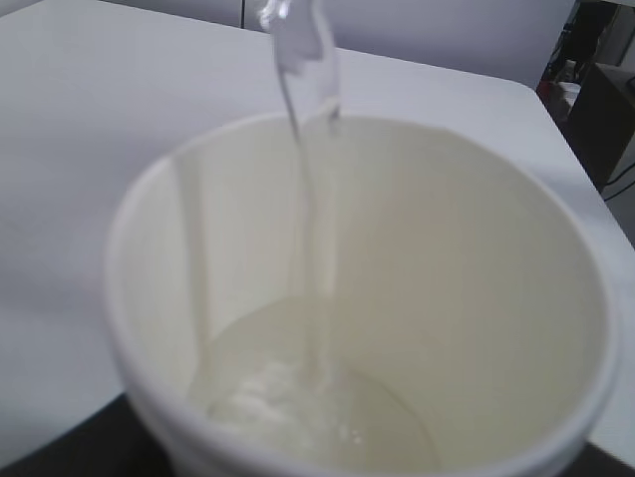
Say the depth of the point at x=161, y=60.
0.487 metres
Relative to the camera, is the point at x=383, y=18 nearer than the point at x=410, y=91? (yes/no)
no
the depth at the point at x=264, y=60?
0.532 metres
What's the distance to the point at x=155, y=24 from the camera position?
0.571 metres
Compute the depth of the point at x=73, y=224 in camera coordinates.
0.278 metres
